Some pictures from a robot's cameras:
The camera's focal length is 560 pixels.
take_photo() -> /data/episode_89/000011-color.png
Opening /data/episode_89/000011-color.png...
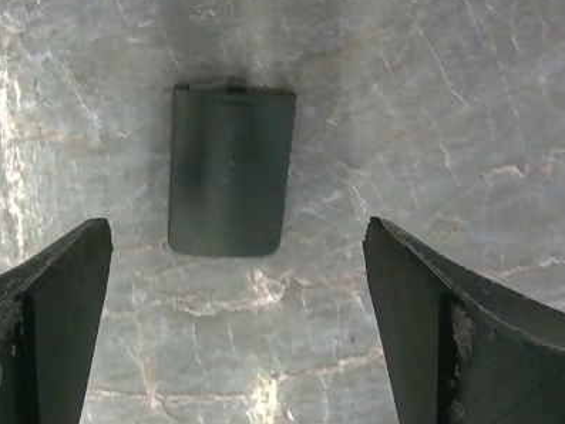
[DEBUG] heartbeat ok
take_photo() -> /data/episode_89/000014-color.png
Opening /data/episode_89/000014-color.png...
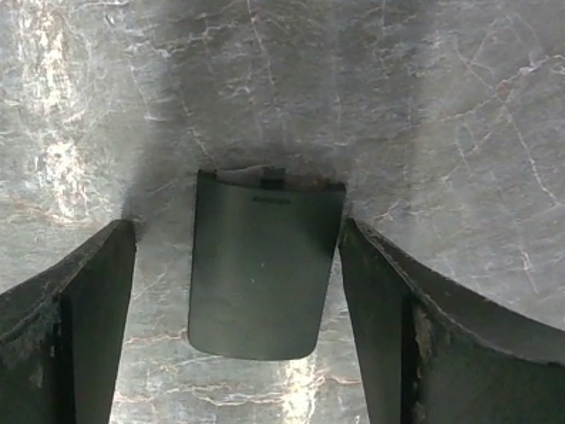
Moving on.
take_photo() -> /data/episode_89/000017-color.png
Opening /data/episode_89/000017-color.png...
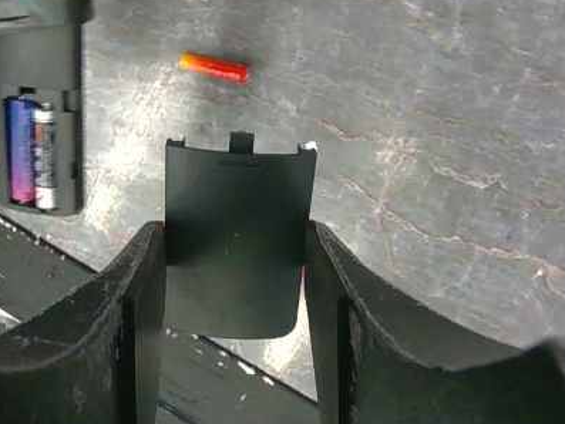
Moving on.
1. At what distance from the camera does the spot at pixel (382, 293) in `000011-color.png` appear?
roughly 13.8 cm
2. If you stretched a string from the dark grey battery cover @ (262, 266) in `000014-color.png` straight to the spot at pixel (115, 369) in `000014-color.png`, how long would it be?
roughly 4.4 cm
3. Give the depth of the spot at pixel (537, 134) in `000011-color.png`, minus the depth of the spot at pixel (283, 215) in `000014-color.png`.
5.3 cm
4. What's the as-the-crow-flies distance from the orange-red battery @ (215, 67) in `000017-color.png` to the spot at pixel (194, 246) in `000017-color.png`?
roughly 20.7 cm
